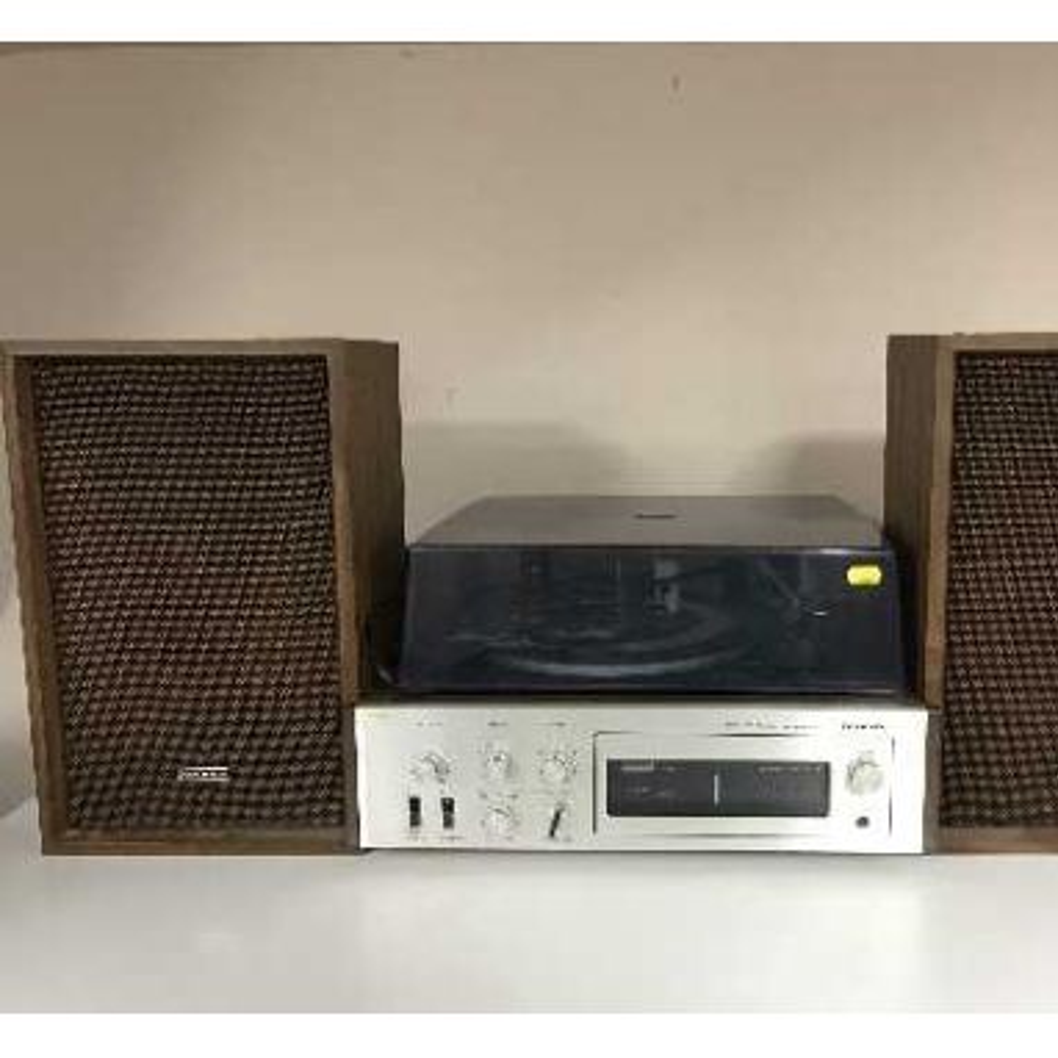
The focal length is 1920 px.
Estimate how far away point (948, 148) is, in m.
1.80
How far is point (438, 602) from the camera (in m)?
1.44
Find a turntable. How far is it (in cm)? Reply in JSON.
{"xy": [649, 679], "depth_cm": 144.3}
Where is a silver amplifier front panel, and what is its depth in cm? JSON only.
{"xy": [643, 774], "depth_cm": 141.9}
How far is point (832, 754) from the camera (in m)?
1.41
